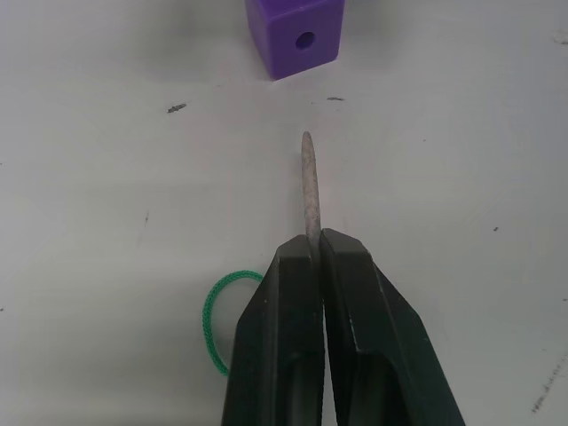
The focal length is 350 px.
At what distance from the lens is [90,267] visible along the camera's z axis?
0.367 feet

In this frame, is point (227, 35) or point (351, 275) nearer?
point (351, 275)

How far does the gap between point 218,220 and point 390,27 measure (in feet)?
0.350

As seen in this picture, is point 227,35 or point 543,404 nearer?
point 543,404

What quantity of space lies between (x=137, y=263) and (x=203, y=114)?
5.9 cm

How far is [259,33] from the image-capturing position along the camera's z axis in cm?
12.5

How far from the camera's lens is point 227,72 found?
139 mm

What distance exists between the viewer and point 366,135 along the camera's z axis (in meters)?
0.125

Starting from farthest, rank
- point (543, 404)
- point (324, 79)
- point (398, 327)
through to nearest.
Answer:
point (324, 79), point (543, 404), point (398, 327)

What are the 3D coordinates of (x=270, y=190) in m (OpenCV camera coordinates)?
(-0.005, -0.007, 0.117)

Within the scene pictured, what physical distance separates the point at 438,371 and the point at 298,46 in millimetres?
112

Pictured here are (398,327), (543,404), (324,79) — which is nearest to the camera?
(398,327)

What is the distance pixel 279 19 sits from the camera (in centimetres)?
11.2

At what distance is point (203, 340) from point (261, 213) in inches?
1.66

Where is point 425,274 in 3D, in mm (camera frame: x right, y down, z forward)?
(43, 19, 106)

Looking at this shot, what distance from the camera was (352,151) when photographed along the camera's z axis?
4.82 inches

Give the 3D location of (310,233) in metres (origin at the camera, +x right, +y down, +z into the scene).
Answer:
(0.007, 0.006, 0.098)

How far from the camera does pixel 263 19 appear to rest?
0.371 ft

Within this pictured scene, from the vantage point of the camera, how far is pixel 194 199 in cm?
11.8

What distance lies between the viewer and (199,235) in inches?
4.45

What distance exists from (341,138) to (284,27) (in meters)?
0.042

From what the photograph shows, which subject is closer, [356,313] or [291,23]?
[356,313]

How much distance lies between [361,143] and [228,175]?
0.158 ft
